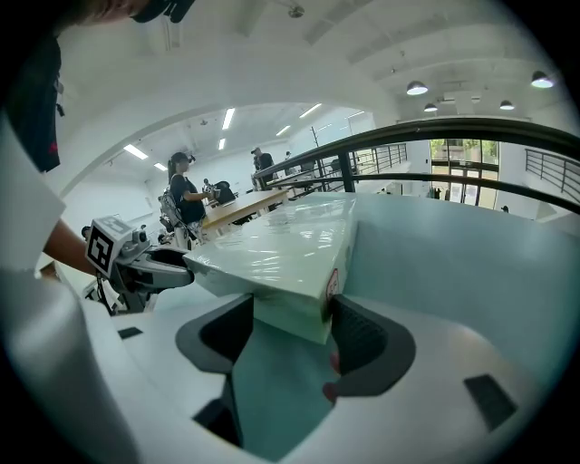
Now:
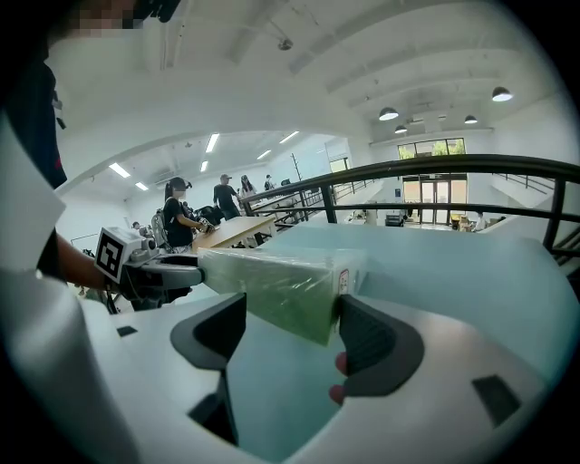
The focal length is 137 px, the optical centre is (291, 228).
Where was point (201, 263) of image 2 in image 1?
moved
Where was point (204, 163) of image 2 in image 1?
[221, 141]
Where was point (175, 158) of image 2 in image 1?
[192, 137]
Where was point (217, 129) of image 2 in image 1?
[230, 103]
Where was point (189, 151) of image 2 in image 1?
[206, 129]
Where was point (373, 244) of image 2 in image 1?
[396, 215]
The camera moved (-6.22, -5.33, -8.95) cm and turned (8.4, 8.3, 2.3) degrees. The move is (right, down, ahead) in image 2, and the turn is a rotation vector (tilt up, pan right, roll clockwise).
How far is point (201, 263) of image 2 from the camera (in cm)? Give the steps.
In image 1: it moved, so can't triangulate
Estimated depth: about 19.7 cm
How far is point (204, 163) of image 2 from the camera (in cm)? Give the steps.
In image 1: (221, 141)
Lens distortion: too large to triangulate
Estimated depth: about 461.0 cm
